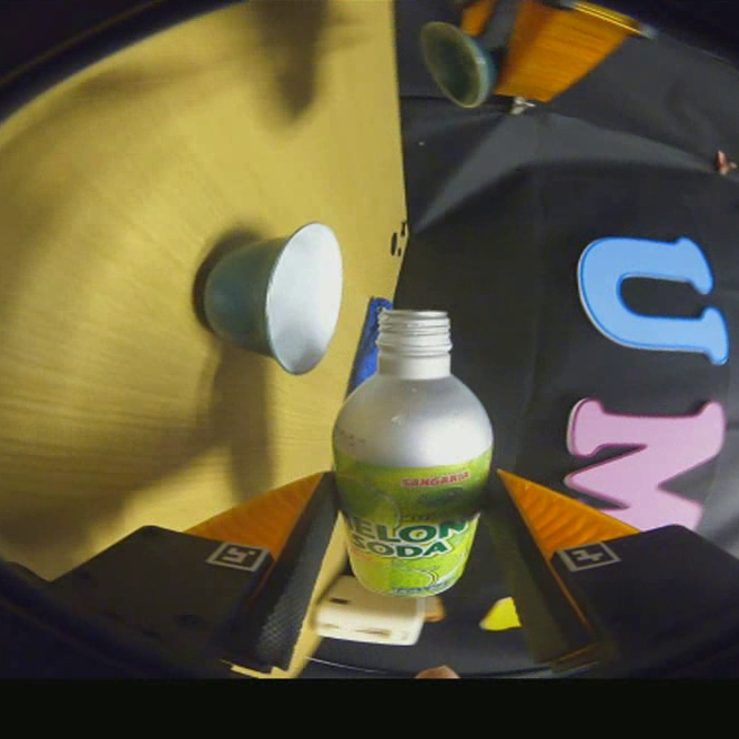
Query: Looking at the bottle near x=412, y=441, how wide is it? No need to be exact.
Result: 6 cm
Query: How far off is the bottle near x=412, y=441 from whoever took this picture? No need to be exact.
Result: 11 cm
